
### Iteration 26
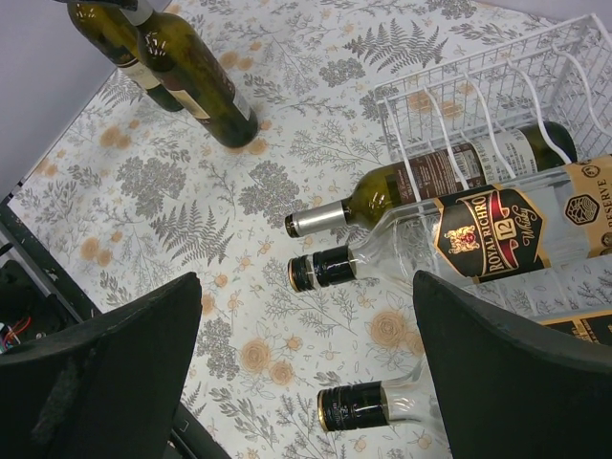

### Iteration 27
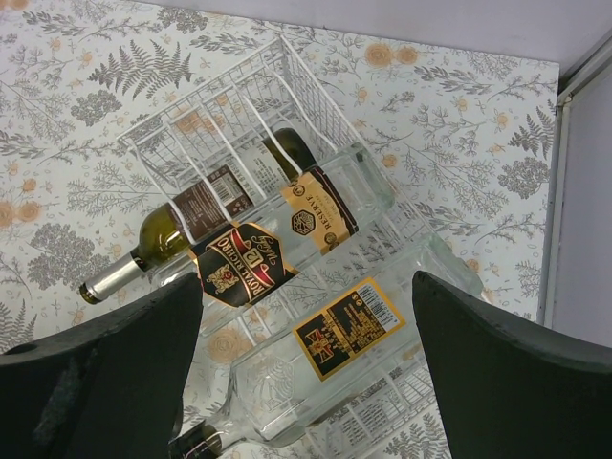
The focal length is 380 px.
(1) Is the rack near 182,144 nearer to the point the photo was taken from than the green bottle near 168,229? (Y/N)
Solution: N
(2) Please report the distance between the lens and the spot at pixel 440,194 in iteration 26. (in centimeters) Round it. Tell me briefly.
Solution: 36cm or so.
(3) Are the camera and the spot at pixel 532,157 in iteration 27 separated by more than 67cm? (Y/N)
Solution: N
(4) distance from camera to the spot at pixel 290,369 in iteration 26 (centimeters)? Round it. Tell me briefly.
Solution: Maybe 46cm.
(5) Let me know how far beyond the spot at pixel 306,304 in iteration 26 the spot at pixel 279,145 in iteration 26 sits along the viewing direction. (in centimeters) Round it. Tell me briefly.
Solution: Roughly 9cm.
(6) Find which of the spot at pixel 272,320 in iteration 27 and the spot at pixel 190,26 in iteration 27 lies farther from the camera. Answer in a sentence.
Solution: I'd go with the spot at pixel 190,26 in iteration 27.
